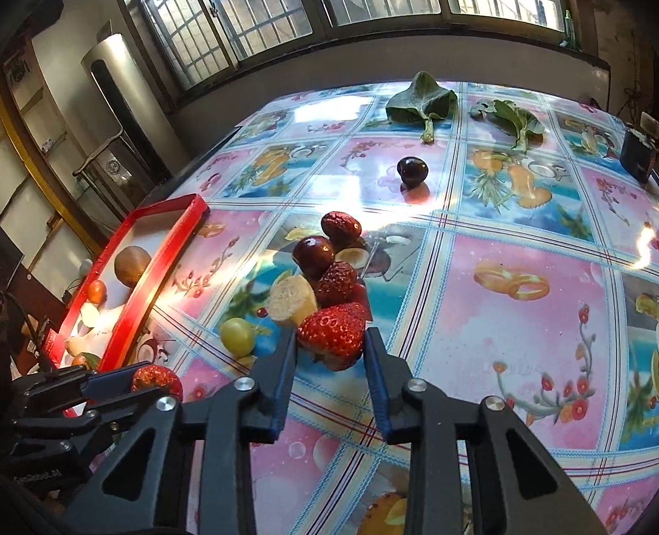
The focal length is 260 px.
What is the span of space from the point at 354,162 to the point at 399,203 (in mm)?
90

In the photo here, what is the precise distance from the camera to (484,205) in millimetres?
175

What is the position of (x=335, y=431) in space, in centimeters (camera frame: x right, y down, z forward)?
(0.3, 8.2, 11.4)

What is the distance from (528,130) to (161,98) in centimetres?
218.0

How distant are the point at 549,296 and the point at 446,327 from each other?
72 mm

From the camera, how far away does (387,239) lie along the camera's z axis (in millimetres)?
181

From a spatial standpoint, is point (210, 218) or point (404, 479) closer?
point (404, 479)

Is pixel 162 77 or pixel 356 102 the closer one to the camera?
pixel 356 102

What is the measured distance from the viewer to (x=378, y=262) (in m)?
0.171

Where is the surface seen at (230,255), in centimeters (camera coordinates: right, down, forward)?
(-8.8, -1.0, 22.3)

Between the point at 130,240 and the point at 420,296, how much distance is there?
41.7cm

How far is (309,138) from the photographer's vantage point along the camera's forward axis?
1.109 feet

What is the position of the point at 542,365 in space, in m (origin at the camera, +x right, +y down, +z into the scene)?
(0.112, 0.051, 0.097)

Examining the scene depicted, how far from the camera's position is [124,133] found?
115.5 centimetres

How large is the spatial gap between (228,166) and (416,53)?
97.9 centimetres

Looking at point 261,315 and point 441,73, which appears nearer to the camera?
point 261,315

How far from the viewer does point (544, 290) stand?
0.120 metres

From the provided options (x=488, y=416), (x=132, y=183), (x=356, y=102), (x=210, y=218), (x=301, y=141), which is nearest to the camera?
(x=488, y=416)

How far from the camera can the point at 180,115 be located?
4.847ft

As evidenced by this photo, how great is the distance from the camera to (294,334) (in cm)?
11.3

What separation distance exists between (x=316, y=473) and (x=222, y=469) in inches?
3.15

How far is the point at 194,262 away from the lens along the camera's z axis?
23.6 centimetres

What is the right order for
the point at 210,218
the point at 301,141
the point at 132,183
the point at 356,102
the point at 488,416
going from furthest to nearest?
the point at 132,183 → the point at 356,102 → the point at 301,141 → the point at 210,218 → the point at 488,416
